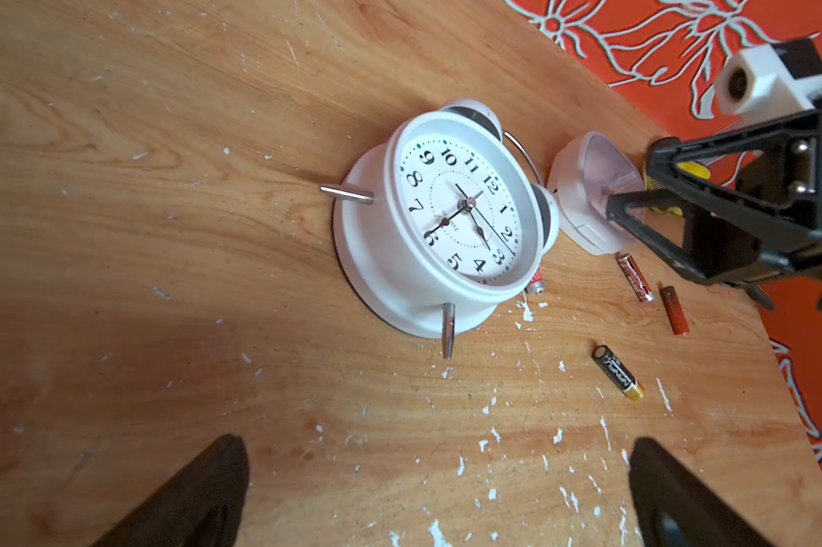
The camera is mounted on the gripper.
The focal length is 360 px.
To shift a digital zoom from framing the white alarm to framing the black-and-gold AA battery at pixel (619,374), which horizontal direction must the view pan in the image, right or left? Right.
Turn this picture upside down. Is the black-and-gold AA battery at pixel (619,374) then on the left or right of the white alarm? Left.
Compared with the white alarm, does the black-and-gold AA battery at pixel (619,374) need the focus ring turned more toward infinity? Yes.
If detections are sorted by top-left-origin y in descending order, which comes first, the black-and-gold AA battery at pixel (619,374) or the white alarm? The black-and-gold AA battery.
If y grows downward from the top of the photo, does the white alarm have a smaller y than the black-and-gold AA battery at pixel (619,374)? Yes.
